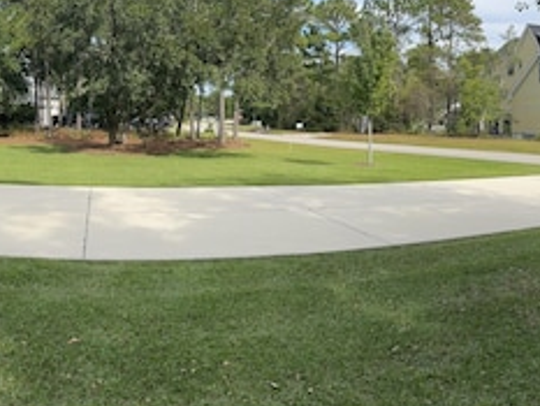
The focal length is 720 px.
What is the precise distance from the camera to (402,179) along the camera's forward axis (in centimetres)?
1707

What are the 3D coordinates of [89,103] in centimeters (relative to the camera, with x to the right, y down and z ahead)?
(-709, -393, 2762)

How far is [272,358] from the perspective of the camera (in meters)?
4.12

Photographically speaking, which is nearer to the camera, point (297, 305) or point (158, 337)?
point (158, 337)

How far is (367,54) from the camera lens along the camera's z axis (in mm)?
26930

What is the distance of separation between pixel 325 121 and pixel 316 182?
42283 millimetres

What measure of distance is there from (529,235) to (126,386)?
6223 mm

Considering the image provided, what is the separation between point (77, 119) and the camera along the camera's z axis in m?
41.2

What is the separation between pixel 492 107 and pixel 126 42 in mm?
27315

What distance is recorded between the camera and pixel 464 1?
50065 mm

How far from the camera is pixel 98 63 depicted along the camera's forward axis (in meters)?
24.7

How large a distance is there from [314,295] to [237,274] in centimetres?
88

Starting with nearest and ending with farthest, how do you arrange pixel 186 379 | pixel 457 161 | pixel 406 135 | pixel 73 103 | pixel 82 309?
pixel 186 379 → pixel 82 309 → pixel 457 161 → pixel 73 103 → pixel 406 135

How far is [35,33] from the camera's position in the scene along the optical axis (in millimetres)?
26170

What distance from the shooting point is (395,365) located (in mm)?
4139

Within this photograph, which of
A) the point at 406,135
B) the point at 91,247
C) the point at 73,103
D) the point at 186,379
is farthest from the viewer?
the point at 406,135

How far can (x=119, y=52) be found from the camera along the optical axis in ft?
78.9

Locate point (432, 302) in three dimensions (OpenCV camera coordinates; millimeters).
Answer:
(1053, 681, 5308)

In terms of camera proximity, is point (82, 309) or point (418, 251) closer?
point (82, 309)

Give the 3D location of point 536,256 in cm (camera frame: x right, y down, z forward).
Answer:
(221, 46, 692)

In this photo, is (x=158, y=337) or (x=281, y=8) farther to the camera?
(x=281, y=8)

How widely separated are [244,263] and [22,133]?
30.3 meters

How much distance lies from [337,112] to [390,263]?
48.9 m
